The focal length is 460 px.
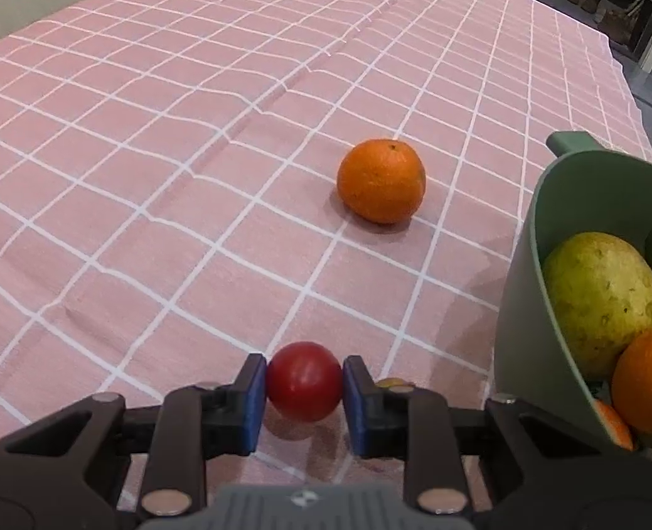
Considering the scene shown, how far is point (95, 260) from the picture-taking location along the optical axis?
0.659 feet

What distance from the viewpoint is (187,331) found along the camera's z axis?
0.618ft

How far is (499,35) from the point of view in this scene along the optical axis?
0.52 m

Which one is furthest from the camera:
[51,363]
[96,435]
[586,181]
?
[586,181]

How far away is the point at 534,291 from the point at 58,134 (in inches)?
10.81

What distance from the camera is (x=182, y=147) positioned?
0.855ft

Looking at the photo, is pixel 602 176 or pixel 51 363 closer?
pixel 51 363

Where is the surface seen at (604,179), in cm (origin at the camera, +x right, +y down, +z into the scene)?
(13.6, -4.0, 19.8)

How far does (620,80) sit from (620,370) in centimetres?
59.1

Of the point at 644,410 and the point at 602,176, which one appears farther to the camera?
the point at 602,176

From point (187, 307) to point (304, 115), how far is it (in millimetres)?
167

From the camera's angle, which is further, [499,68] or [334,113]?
[499,68]

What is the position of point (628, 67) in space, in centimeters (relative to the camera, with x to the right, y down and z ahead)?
(171.9, -109.2, 208.7)

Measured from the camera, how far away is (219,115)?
28.5 cm

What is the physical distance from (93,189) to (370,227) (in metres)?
0.15

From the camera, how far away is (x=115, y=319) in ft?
0.60

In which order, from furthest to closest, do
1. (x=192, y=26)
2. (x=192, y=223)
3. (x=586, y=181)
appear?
(x=192, y=26) → (x=192, y=223) → (x=586, y=181)

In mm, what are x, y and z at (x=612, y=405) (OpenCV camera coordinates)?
(114, 56, 156)

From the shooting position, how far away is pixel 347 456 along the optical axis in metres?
0.17

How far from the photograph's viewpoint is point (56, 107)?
0.27 meters

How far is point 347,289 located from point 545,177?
0.335 feet

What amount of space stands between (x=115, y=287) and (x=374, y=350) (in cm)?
11.7

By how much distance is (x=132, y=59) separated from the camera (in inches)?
12.72
